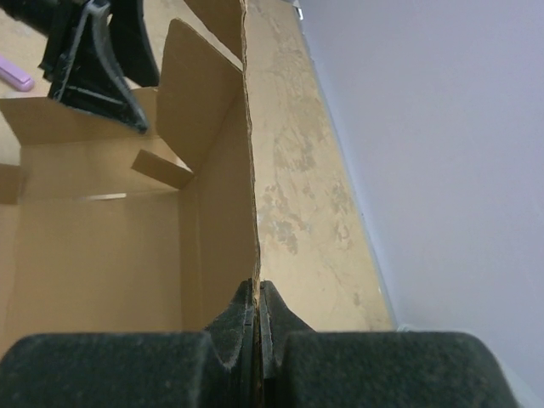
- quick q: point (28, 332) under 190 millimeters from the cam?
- No
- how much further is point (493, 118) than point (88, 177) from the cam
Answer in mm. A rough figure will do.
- 192 millimeters
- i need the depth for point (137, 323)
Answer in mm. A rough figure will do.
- 359 millimeters
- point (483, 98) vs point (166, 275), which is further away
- Point (483, 98)
